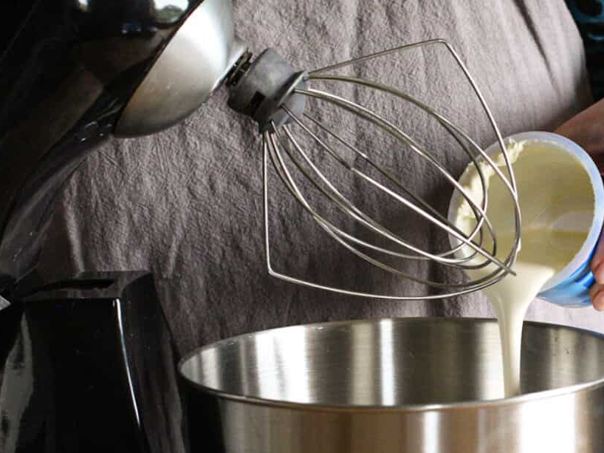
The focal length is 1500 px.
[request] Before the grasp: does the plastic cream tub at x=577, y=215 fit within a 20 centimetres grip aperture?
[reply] yes
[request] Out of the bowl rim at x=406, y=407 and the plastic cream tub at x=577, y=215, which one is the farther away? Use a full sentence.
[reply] Depth comparison of the bowl rim at x=406, y=407 and the plastic cream tub at x=577, y=215: the farther is the plastic cream tub.
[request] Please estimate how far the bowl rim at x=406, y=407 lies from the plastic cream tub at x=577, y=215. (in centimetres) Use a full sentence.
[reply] The 3D distance between the bowl rim at x=406, y=407 and the plastic cream tub at x=577, y=215 comes to 24.8 centimetres.
